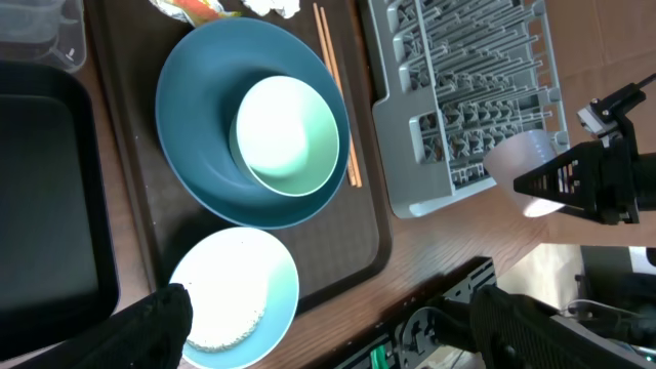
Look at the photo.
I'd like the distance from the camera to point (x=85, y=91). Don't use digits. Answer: Nine inches
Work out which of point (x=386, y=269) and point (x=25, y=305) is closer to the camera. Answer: Point (x=25, y=305)
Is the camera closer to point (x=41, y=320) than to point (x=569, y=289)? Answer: Yes
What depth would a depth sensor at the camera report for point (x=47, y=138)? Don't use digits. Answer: Ten inches
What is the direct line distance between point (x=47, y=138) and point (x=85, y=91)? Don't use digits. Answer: Two inches
